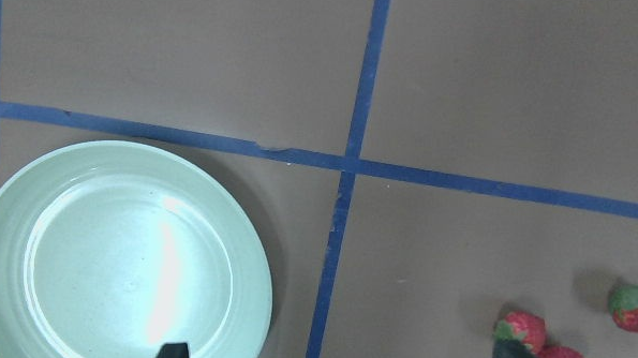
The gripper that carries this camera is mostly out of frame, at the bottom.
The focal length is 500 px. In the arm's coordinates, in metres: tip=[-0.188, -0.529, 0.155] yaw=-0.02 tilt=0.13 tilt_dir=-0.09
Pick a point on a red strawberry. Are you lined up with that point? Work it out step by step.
Red strawberry: at (520, 326)
Where the gripper would land: (294, 236)
Gap right in the image ~ 0.148 m
Gap up in the image ~ -0.063 m
Image right, in the arm's axes = (cos(yaw), sin(yaw)) = (cos(-0.02), sin(-0.02)) = (1.000, -0.020)
Image up, in the arm's axes = (-sin(yaw), cos(yaw)) = (0.020, 1.000)
Move = gap right * image right + gap up * image up = 0.148 * (1.000, -0.020) + (-0.063) * (0.020, 1.000) = (0.147, -0.066) m
Goal = tip + move = (-0.188, -0.529) + (0.147, -0.066) = (-0.041, -0.595) m
Distance to move = sqrt(0.147**2 + (-0.066)**2) = 0.161 m
Lined up (within 0.02 m)? 0.161 >= 0.02, so no
